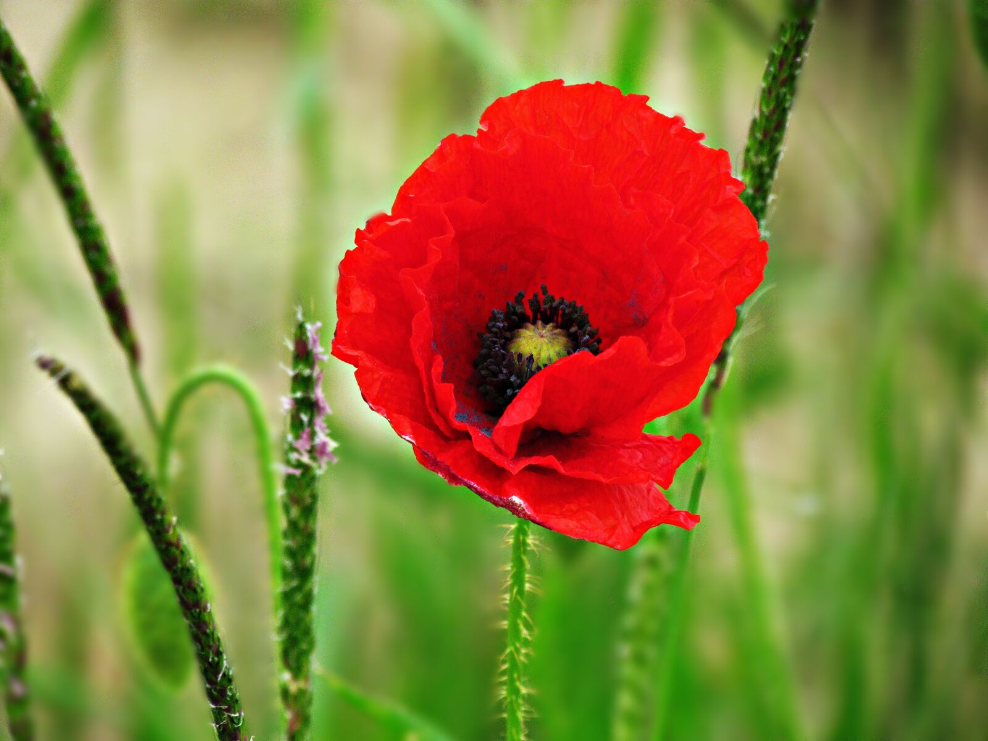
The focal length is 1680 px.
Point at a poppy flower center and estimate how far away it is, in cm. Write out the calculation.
Pixel: (528, 343)
Endpoints: (477, 381), (581, 304)
Apparent size = sqrt((581 - 477)^2 + (381 - 304)^2) = 129 px
Actual size: about 2.1 cm
Distance = focal length * actual size / apparent size = 1680 * 2.1 / 129 = 27.3 cm
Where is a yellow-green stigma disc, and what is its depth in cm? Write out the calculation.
Pixel: (541, 343)
Endpoints: (509, 342), (573, 346)
Apparent size = sqrt((573 - 509)^2 + (346 - 342)^2) = 64 px
Actual size: about 1.0 cm
Distance = focal length * actual size / apparent size = 1680 * 1.0 / 64 = 26.2 cm
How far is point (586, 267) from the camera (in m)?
0.267
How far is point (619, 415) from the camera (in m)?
0.243
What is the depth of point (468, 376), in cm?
27.1
